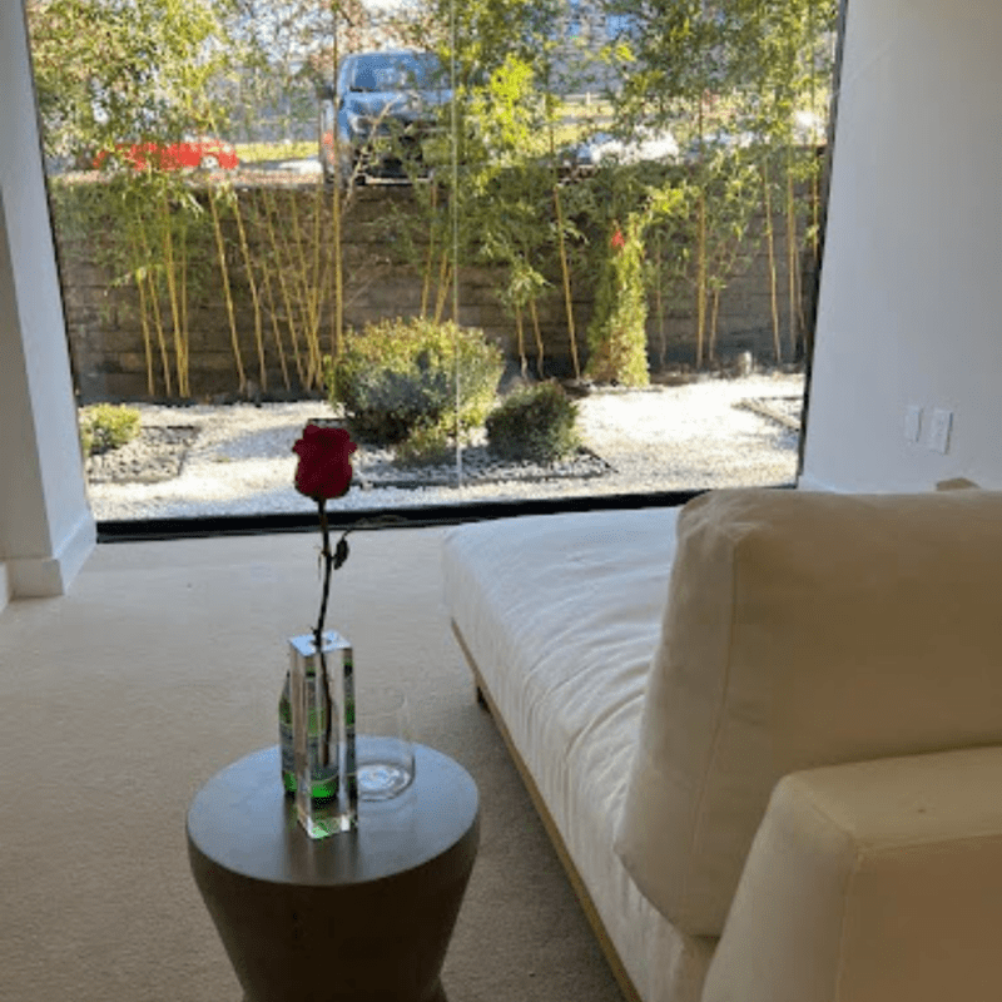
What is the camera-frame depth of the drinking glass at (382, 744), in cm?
133.9
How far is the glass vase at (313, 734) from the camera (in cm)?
124.6
